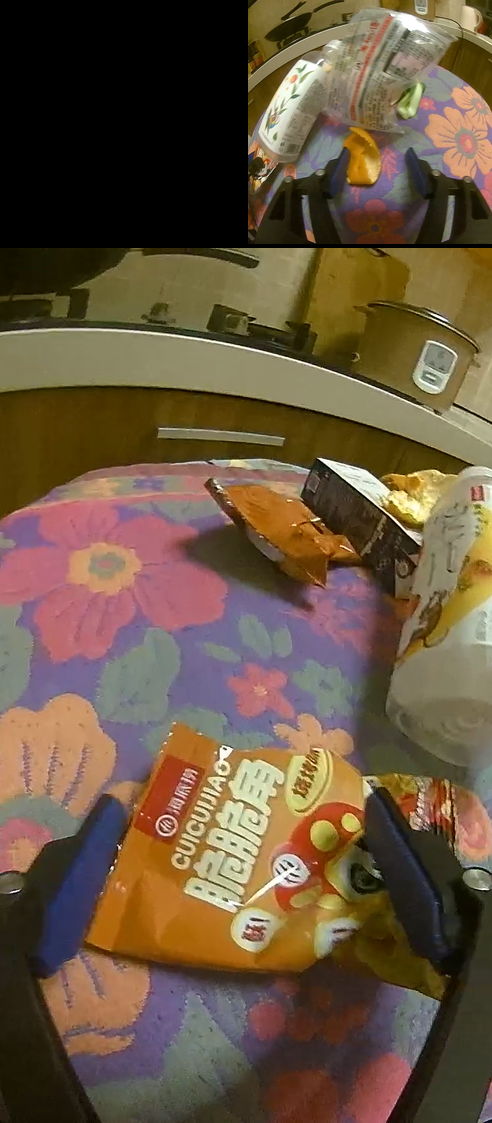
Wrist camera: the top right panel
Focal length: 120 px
Compute the depth of the orange peel seen at (363,159) in camera coordinates. Report lengths in meters.
0.101
I want to know how far the white tissue pack seen at (291,113) is from the camera. Report lengths in meters.
0.103
Say how far the spot at pixel (371,87) is from the white tissue pack seen at (291,113). Report lengths in meters.
0.090
What's the depth of the spot at pixel (473,111) in this frame? Report lengths in meters.
0.134
What's the z-distance of the green scrap seen at (410,103) from the camera? Report lengths in meters.
0.147
depth of the spot at pixel (459,41)
Report lengths in meters.
0.381
